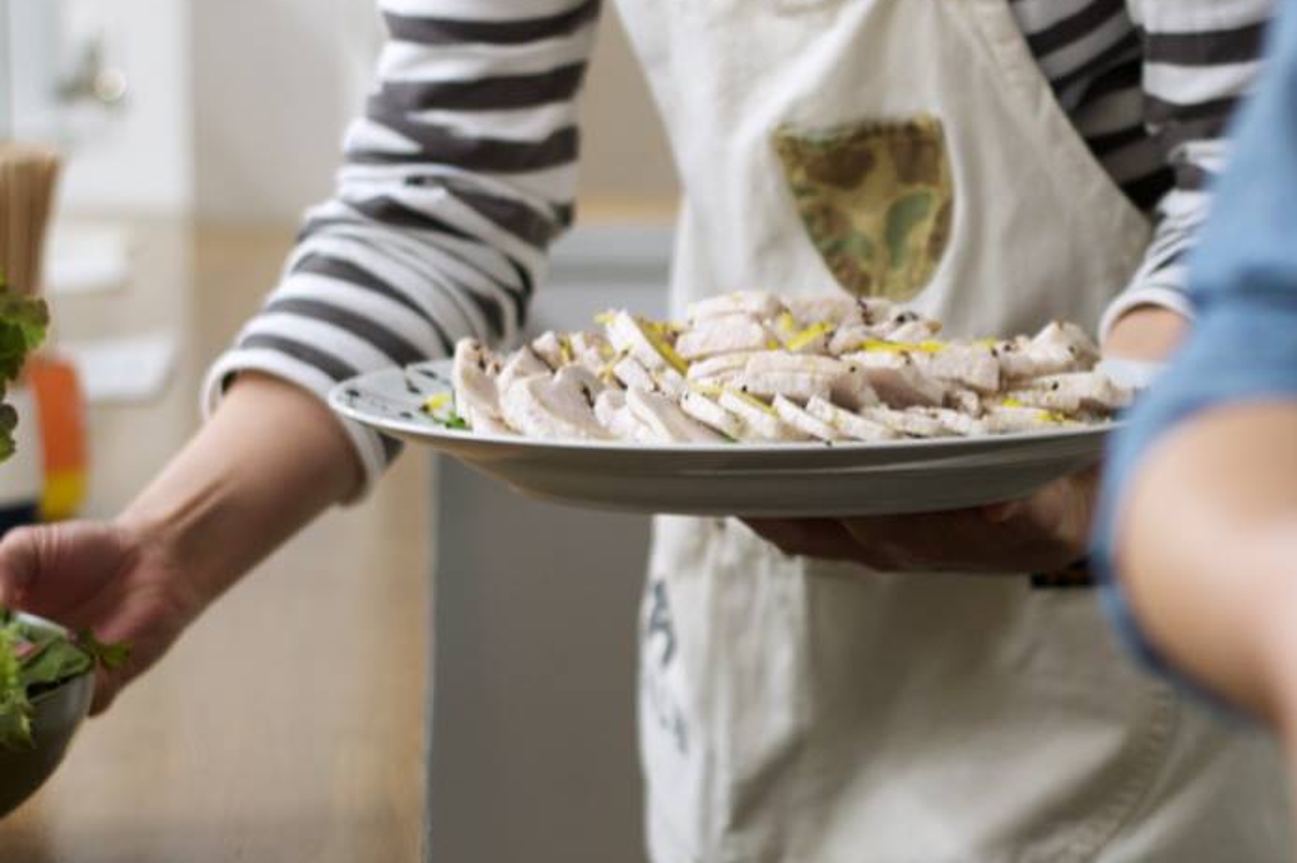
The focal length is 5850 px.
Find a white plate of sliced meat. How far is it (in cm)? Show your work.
Pixel: (759, 413)
Opposite edges: (341, 406), (1118, 413)
Size in the image = √((1118 − 341)² + (413 − 406)²) = 777 px
Real size ≈ 30.9 cm
Distance = focal length × real size / size in the image = 5850 × 30.9 / 777 = 232.6 cm
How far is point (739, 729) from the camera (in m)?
2.573
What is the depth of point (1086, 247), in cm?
252.1
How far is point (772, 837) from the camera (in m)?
2.559
